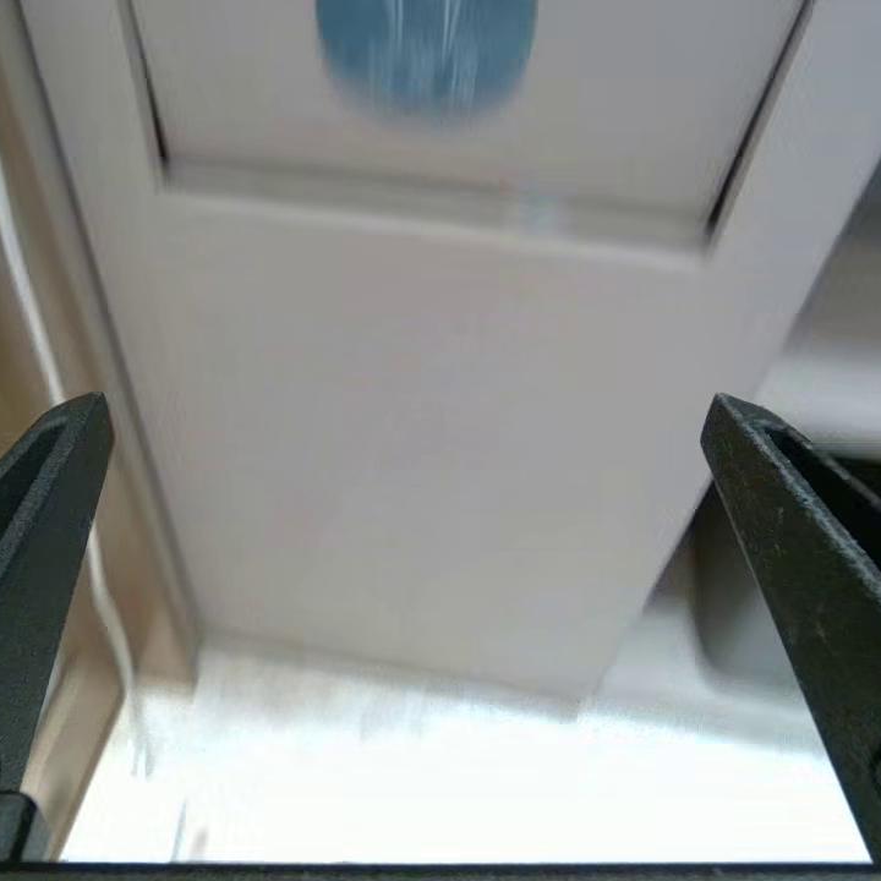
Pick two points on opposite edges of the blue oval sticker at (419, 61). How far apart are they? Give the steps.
Physical span ≈ 9.4 cm
Opposite edges: (326, 61), (526, 61)
Span in the image = 526 - 326 = 200 px
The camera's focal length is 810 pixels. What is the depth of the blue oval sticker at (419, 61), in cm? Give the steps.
Distance = focal length × physical span / span in the image = 810 × 9.4 / 200 = 38.1 cm
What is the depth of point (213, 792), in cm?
78.0
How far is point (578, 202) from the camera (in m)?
0.414
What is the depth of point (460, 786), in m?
0.771
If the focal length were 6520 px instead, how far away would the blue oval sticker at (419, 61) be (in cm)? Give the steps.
Distance = focal length × physical span / span in the image = 6520 × 9.4 / 200 = 306.4 cm
